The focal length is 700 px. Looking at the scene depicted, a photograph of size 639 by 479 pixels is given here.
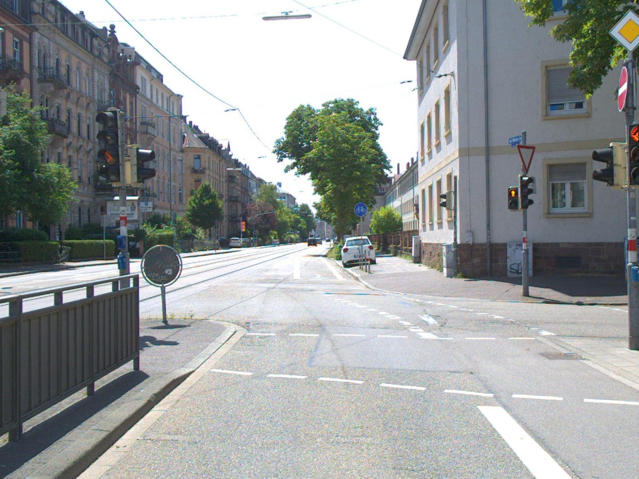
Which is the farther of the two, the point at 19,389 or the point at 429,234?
the point at 429,234

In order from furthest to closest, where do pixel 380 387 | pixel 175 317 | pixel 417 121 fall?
pixel 417 121
pixel 175 317
pixel 380 387

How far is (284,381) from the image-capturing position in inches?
300

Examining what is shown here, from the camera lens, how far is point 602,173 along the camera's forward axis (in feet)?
31.6

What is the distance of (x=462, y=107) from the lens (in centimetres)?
2308

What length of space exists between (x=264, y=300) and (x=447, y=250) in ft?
28.8

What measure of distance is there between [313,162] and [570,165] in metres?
37.5

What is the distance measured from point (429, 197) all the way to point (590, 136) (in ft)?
34.0

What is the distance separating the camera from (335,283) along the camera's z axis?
2411 cm

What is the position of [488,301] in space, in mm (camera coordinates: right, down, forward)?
(4233, 1467, 17221)

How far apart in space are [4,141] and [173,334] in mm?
29574

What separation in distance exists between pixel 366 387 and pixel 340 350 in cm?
238

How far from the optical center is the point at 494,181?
22736mm

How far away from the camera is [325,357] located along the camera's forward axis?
9036mm

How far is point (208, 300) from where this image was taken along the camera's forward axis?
55.7ft

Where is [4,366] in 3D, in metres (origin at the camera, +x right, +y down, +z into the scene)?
(-2.06, 0.79, 4.64)

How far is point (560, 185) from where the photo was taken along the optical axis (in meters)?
22.4

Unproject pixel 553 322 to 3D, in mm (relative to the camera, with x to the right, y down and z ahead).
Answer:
(4239, 1434, 12485)

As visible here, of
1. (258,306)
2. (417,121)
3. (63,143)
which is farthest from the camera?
(63,143)

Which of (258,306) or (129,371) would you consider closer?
(129,371)

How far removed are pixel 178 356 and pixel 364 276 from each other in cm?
1875

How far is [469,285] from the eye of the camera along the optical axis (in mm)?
20833

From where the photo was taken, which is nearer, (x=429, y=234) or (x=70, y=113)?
(x=429, y=234)
